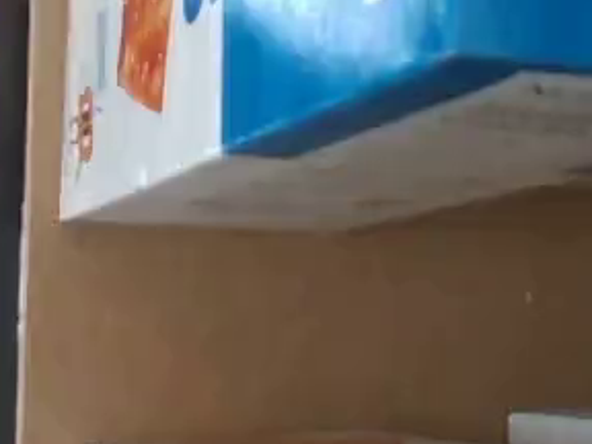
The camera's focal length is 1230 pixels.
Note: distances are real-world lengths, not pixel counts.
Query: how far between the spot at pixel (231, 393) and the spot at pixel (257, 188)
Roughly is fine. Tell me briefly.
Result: Straight line: 104 millimeters.
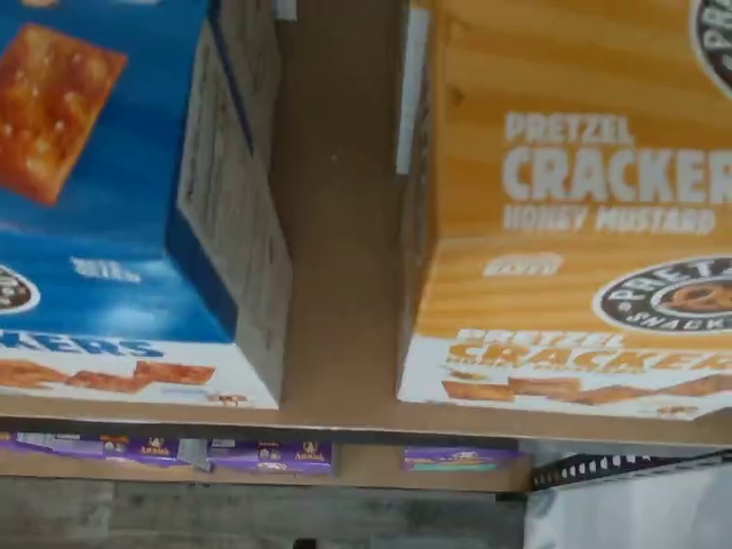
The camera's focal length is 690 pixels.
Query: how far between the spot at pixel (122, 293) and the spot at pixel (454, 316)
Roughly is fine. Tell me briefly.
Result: Straight line: 86 millimeters.
